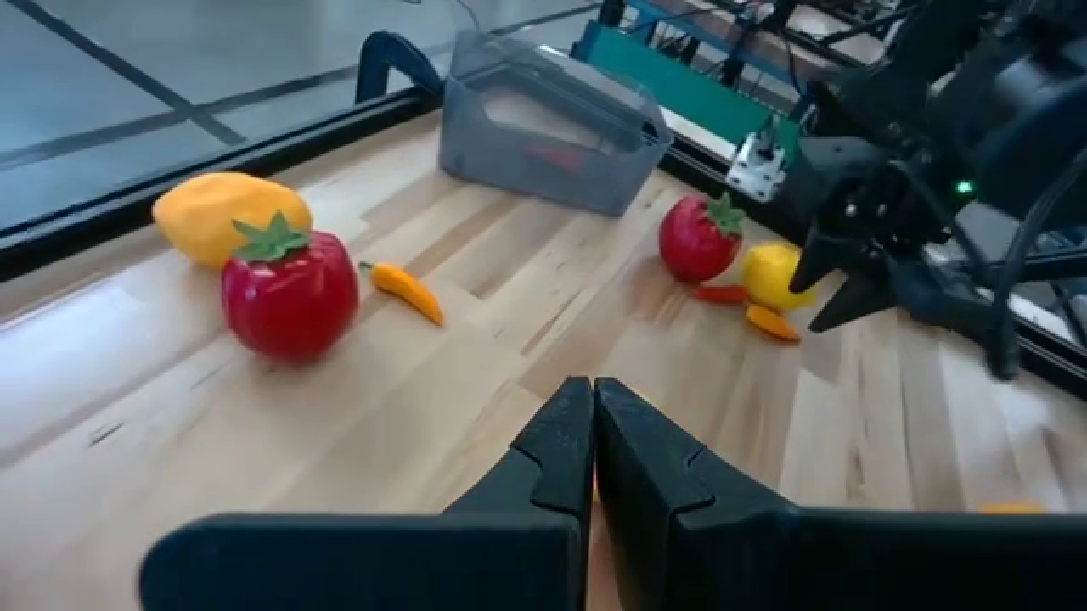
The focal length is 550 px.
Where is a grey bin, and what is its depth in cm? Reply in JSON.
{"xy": [546, 116], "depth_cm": 61.1}
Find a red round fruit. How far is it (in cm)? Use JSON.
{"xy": [700, 238], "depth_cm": 43.5}
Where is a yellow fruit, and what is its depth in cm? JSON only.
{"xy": [221, 197], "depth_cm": 29.1}
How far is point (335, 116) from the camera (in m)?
0.45
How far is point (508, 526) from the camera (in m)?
0.03
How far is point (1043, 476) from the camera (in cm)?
43.1
